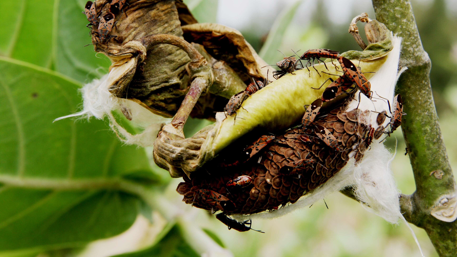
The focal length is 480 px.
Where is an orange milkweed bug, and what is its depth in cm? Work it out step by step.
Position in the image: (355, 76)
Edges: (340, 57), (369, 97)
Apparent size = √((369 − 340)² + (97 − 57)²) = 49 px
Actual size ≈ 1.2 cm
Depth = focal length × actual size / apparent size = 480 × 1.2 / 49 = 11.8 cm
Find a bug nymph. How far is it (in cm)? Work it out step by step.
Position in the image: (235, 223)
Edges: (215, 216), (264, 232)
Apparent size = √((264 − 215)² + (232 − 216)²) = 52 px
Actual size ≈ 1.3 cm
Depth = focal length × actual size / apparent size = 480 × 1.3 / 52 = 12.0 cm
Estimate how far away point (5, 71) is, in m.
0.147
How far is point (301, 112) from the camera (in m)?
0.115
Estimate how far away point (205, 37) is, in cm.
12.6
